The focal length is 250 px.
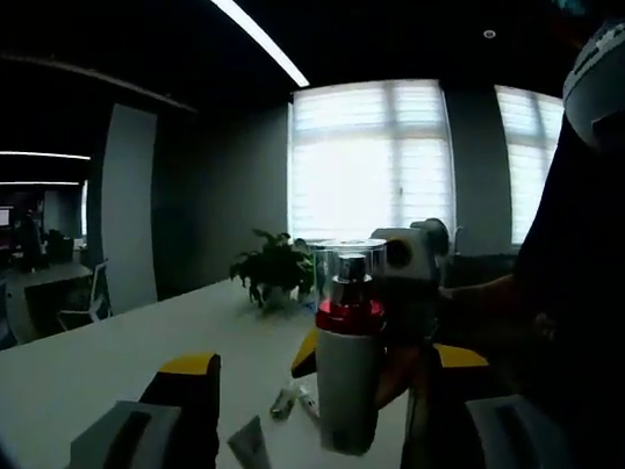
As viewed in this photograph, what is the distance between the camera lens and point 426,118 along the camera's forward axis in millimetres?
2240

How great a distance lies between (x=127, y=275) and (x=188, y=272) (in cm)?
108.0

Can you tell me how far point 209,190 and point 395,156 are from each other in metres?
2.415

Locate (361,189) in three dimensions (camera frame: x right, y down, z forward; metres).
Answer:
(0.520, -0.473, 2.544)

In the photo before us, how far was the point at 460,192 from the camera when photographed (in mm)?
2158

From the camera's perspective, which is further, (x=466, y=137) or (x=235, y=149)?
(x=235, y=149)

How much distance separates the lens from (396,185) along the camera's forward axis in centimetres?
241.2

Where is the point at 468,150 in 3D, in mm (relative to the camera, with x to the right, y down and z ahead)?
(1622, -885, 2089)

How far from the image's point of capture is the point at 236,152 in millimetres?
2991

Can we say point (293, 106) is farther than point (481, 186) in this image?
Yes

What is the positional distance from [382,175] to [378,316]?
2.524 meters

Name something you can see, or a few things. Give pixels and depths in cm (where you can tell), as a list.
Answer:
- white worktop [81, 372]
- potted plant [274, 269]: 107.0 cm
- small tube [252, 455]

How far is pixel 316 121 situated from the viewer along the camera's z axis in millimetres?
2673

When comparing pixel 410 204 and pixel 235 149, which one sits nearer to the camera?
pixel 410 204

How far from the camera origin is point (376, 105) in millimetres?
2415

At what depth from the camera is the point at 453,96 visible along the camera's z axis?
2077 millimetres

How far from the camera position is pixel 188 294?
1.247 m

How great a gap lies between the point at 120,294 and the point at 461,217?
3905 millimetres
